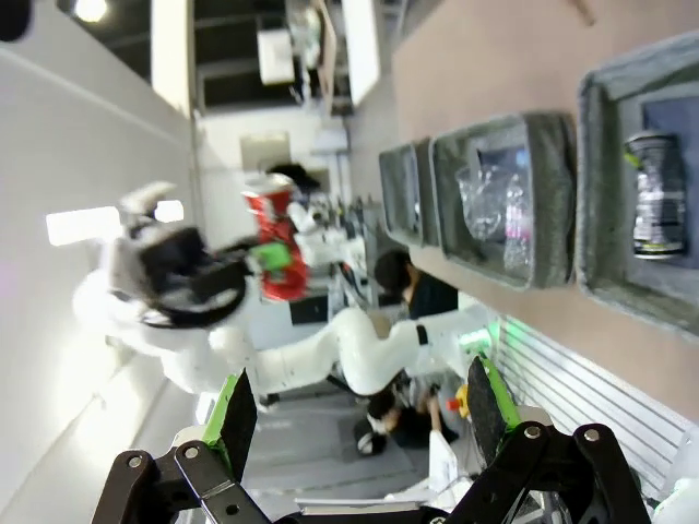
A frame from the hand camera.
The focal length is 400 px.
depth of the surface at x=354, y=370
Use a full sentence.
The surface at x=354, y=370 appears at a camera distance of 940 mm.
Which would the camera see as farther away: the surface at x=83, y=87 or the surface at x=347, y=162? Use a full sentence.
Of the surface at x=83, y=87 and the surface at x=347, y=162, the more remote from the camera is the surface at x=347, y=162.
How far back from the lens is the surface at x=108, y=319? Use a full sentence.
The z-distance from the camera to the surface at x=108, y=319 is 459 mm.
